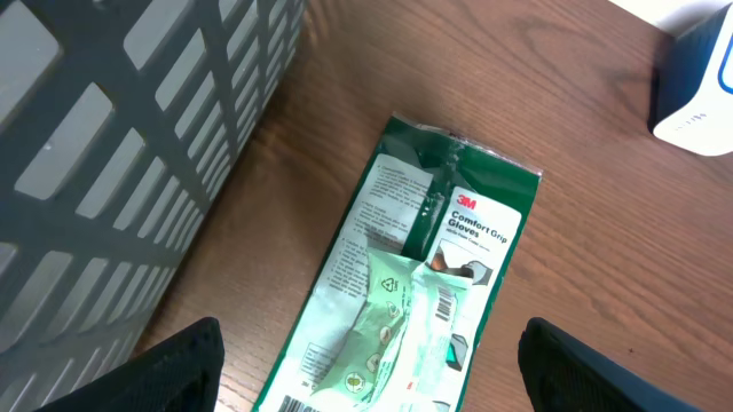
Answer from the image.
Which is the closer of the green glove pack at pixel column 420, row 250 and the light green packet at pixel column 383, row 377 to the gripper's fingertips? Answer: The light green packet
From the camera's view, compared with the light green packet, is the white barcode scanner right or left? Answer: Right
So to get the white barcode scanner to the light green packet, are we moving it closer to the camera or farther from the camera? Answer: Closer
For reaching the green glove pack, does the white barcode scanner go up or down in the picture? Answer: Down
